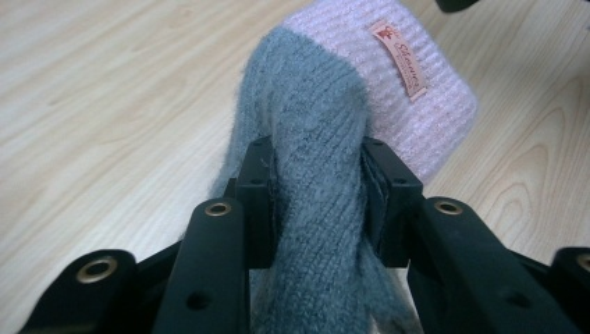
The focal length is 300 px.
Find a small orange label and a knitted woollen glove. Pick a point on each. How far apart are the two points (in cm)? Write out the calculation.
Small orange label: pixel (386, 32), depth ≈ 9.9 cm
Knitted woollen glove: pixel (324, 98), depth ≈ 8.9 cm
Offset across the image ≈ 3.2 cm
Depth offset = 9.9 - 8.9 = 1.0 cm
Total distance = √(offset across the image² + depth offset²) = √(3.2² + 1.0²) = 3.4 cm
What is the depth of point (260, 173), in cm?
7.7
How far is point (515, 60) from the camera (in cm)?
24.1
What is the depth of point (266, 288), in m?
0.082
